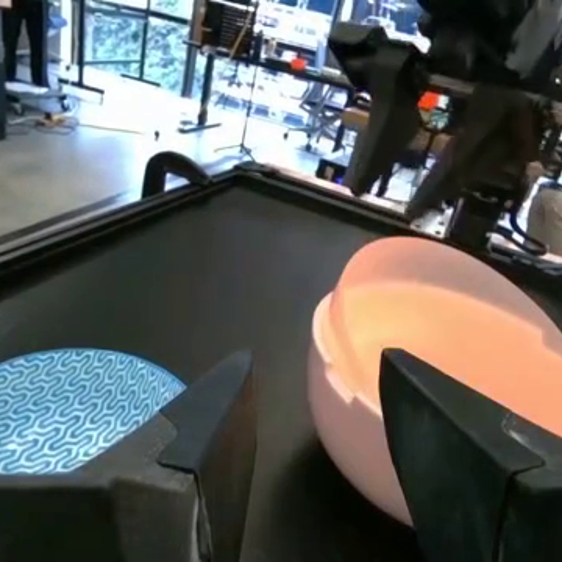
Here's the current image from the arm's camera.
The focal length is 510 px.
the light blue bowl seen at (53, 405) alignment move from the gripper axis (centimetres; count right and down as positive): (-12.6, 9.5)
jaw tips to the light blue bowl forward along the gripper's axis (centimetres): 13.2
